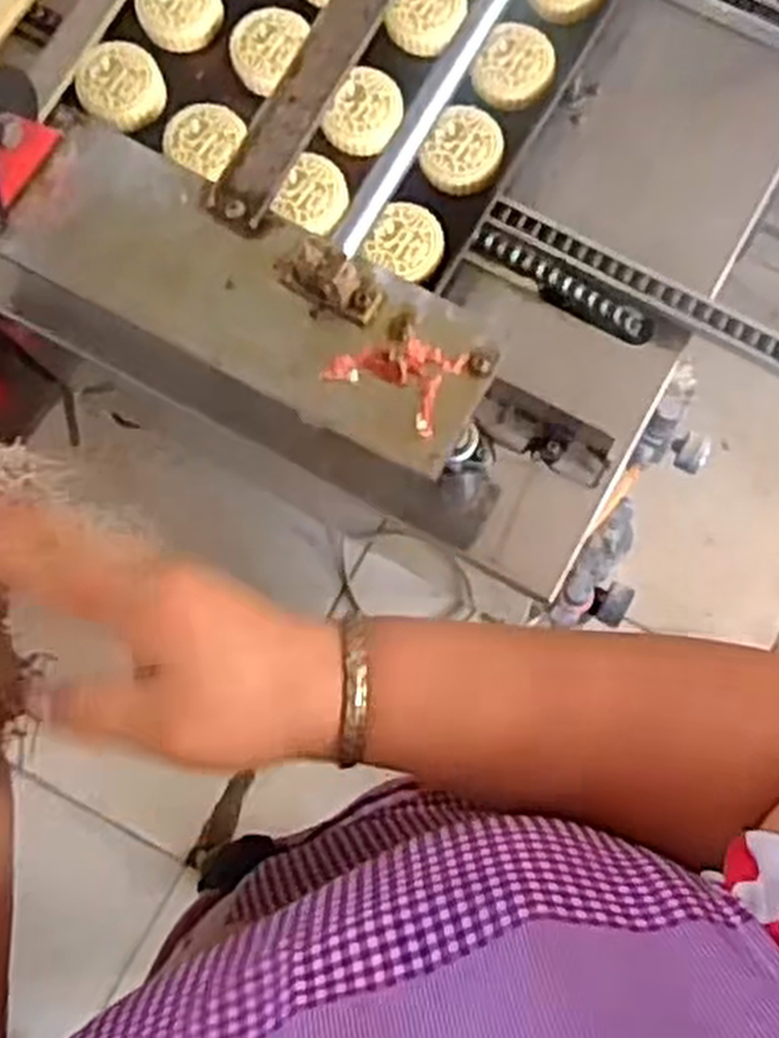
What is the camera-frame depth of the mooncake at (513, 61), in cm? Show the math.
Opposite edges: (513, 21), (513, 111)
Actual span across the view ≈ 7.7 cm
Apparent span = 111 - 21 = 90 px
Focal length ≈ 1020 px
Depth = focal length × actual span / apparent span = 1020 × 7.7 / 90 = 87.3 cm
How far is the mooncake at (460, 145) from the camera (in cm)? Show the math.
Opposite edges: (487, 112), (439, 190)
Actual span across the view ≈ 7.8 cm
Apparent span = √((487 - 439)² + (190 - 112)²) = 92 px
Depth = focal length × actual span / apparent span = 1020 × 7.8 / 92 = 86.5 cm
